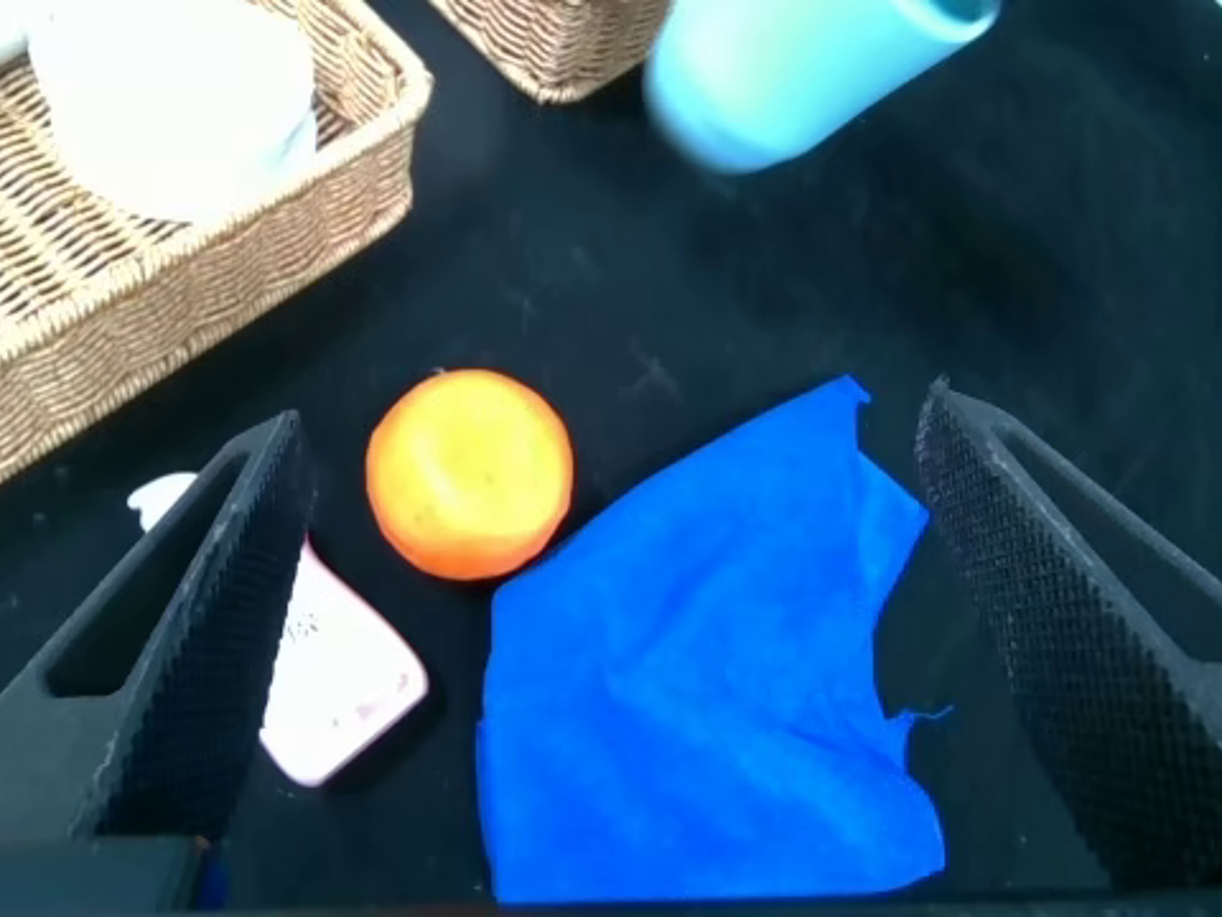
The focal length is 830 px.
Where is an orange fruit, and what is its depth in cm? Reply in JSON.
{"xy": [469, 459], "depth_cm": 27.6}
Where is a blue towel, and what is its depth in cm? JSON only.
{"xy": [696, 773], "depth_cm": 27.2}
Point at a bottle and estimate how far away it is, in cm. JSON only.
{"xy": [770, 67], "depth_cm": 26.8}
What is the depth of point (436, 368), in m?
0.344
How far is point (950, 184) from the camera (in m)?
0.469
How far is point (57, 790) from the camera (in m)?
0.064
